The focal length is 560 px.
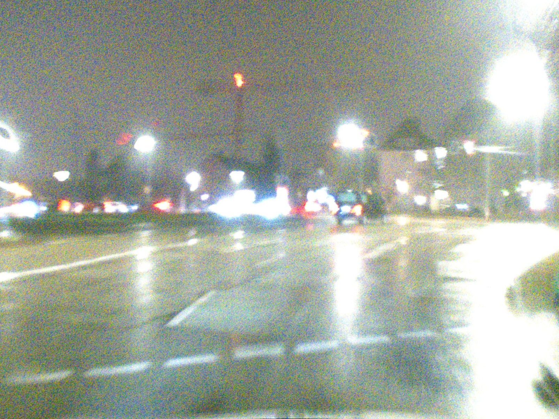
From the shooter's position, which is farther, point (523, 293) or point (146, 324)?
point (523, 293)

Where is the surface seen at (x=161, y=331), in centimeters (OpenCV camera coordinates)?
(-136, 134, 654)

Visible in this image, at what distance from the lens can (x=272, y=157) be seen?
149 ft

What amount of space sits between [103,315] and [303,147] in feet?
128

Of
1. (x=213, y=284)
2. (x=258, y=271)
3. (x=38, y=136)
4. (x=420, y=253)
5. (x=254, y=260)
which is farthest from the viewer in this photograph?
(x=38, y=136)

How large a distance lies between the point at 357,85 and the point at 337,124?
3347 mm

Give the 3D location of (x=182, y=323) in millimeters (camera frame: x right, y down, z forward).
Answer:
(-1202, 1345, 7010)

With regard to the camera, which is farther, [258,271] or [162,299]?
[258,271]

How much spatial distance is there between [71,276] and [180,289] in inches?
103

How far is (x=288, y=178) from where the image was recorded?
149ft

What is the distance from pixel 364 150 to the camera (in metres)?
45.7

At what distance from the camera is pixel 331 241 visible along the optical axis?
19.7 meters

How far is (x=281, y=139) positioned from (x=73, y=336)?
39.8 m

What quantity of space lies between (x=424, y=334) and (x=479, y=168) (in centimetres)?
4157

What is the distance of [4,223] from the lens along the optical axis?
26.7 meters

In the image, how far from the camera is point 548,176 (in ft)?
128

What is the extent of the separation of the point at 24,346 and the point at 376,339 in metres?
3.71

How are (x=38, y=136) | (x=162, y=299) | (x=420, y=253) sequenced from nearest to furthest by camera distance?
(x=162, y=299) < (x=420, y=253) < (x=38, y=136)

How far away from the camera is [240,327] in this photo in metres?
6.78

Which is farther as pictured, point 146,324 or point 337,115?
point 337,115

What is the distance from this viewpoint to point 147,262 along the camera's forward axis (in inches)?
525

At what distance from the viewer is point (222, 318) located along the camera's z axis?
7.27 m

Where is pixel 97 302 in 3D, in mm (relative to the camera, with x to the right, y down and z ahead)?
(-2607, 1268, 8157)
